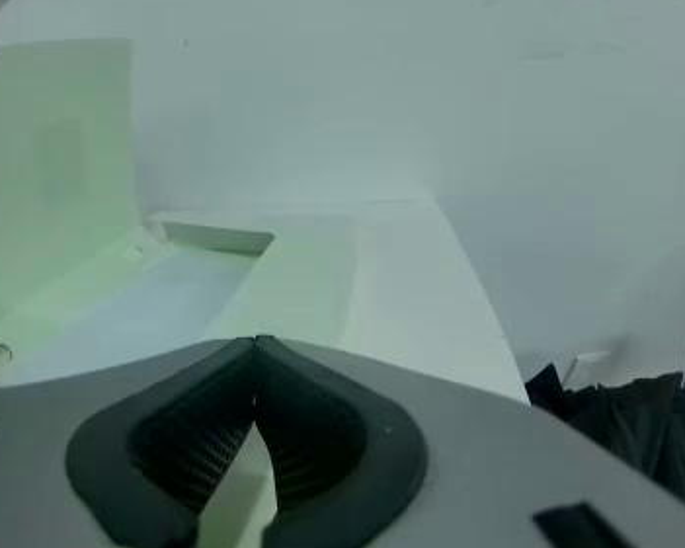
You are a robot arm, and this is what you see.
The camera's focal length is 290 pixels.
**Question:** From where this photo was taken, how far away is the point at (500, 24)? Use mm. Roughly is fine.
**Answer:** 288

**Question:** Of the two, the point at (147, 195) and the point at (200, 39), which is closest to the camera?
**Answer:** point at (200, 39)

**Question:** Of the point at (518, 277) and the point at (481, 174), which is a longer way from the camera?
**Answer:** point at (518, 277)

**Question:** Calculate the distance from the point at (200, 39) to the point at (481, 174). Use mm. Roughly is fine.
**Answer:** 453

**Question:** I want to know how far the point at (475, 147) is from the camera. Use mm. Roughly is fine.
**Answer:** 381

**Question:** Let me know the depth of the point at (496, 127). Use mm. Roughly is fine.
**Answer:** 364

